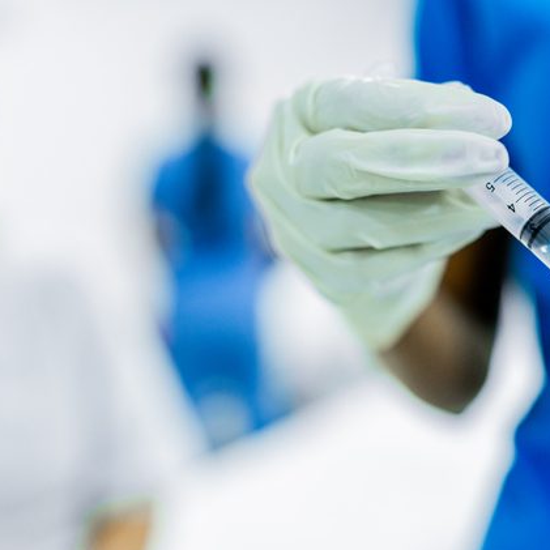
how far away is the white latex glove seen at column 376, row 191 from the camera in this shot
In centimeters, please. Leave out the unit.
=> 36.0
